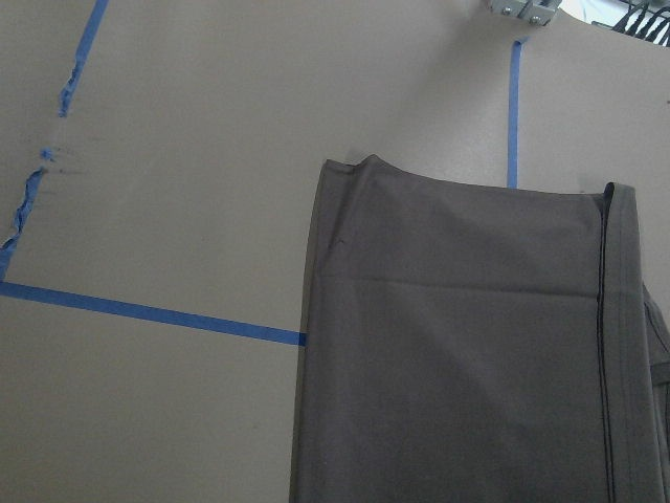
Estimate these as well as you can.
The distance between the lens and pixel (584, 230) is 458mm.
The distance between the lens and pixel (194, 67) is 429mm.
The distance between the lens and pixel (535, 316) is 421mm.
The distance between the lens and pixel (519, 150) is 471mm.
